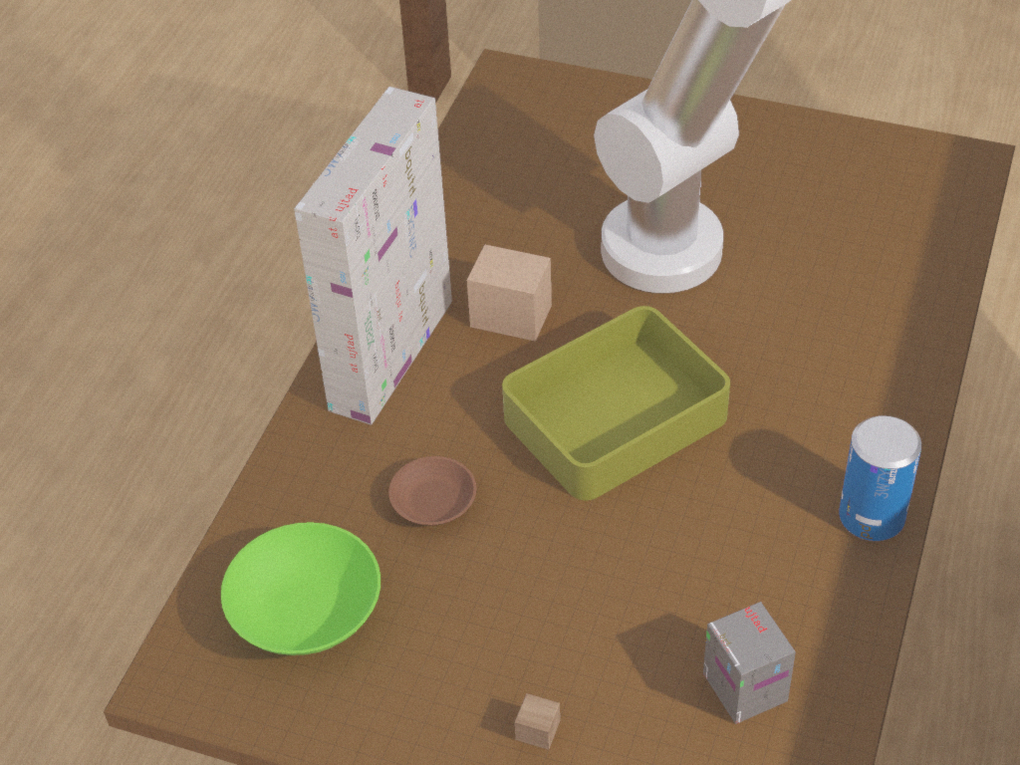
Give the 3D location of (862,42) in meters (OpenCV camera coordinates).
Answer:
(0.668, -0.646, 3.271)

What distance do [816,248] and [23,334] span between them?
4.643 feet

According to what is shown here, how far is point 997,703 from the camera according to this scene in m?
2.292

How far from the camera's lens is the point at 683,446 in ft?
5.931

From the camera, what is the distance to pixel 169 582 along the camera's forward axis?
2474 millimetres

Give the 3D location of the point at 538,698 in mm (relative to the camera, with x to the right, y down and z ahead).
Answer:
(26, 289, 1572)

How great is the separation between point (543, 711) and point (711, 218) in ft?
2.242

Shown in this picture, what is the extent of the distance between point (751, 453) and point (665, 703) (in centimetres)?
31.9

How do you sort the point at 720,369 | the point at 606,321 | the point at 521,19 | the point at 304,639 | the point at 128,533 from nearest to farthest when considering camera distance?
the point at 304,639 < the point at 720,369 < the point at 606,321 < the point at 128,533 < the point at 521,19

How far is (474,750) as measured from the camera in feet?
5.168

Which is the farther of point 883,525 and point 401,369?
point 401,369

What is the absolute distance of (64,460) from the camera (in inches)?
103.76

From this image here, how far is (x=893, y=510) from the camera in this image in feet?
5.513

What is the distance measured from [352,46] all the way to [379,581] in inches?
73.59

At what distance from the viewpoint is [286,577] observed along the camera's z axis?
1708 millimetres

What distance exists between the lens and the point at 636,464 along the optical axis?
5.818 feet

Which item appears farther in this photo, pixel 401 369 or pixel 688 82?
pixel 401 369
